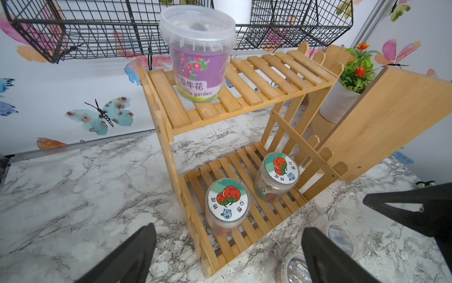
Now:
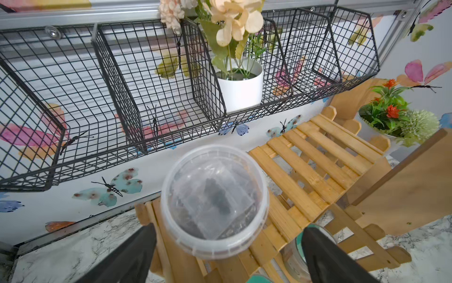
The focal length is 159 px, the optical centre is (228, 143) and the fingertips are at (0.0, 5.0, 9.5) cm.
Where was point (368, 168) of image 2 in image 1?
[323, 82]
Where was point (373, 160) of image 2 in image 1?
[328, 80]
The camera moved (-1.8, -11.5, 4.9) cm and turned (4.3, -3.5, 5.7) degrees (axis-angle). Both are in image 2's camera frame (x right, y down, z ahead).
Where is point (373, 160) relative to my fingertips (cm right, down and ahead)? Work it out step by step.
Match in image 1: (328, 80)
Lens distortion: small
Without the rotation = (328, 80) rotated by (-4.3, 3.5, -5.7) degrees = (333, 81)
Parallax in y = 81 - 160 = -79 px
Pixels from centre = 81 - 143 = -62 px
Depth = (focal length * move down - pixels from centre * move ahead) / parallax = (159 * (-11.5) - (-62) * 4.9) / (-79) = (-1828.5 - (-303.8)) / (-79) = -1524.7 / (-79) = 19.3 cm
Right of the camera ~ 17.7 cm
Down from the camera ~ 1.9 cm
Offset = (right, down, depth) - fingertips = (17.7, 1.9, 19.3) - (0.0, 5.0, 9.5) = (17.7, -3.1, 9.8) cm
Would the fingertips close on that exact spot? no
